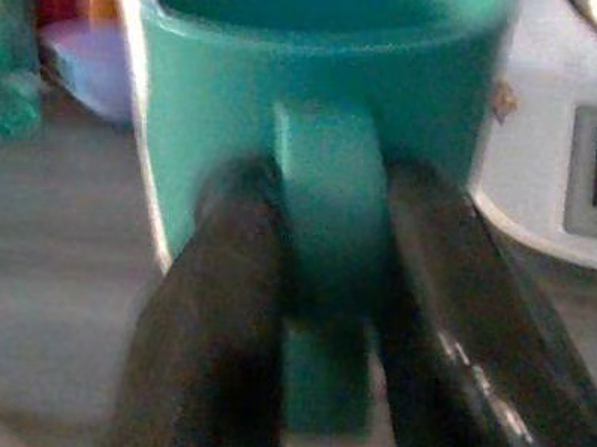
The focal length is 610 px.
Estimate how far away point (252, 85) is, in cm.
8.8
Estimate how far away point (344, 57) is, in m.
0.084
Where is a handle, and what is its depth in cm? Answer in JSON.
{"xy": [325, 141], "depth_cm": 8.0}
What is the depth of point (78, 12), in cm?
59.7
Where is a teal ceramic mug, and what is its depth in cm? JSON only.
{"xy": [335, 59], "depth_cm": 8.4}
